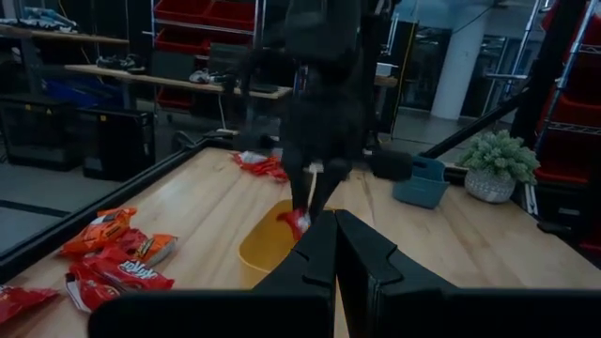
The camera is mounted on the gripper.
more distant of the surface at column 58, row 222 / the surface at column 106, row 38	the surface at column 106, row 38
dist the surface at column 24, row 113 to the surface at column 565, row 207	314.4 centimeters
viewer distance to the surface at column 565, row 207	70.1 centimeters
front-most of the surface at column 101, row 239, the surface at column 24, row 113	the surface at column 101, row 239
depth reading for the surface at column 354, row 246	7.6 centimeters
